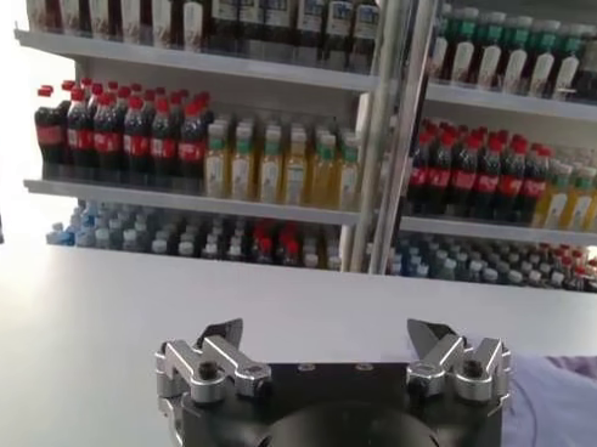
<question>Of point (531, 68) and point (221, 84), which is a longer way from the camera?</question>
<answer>Point (221, 84).</answer>
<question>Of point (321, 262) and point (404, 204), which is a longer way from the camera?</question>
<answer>Point (321, 262).</answer>
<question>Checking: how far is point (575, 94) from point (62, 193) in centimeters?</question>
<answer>141.4cm.</answer>
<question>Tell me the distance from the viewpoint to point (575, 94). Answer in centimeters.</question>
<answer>109.7cm.</answer>
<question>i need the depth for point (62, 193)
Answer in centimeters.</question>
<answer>105.2cm.</answer>
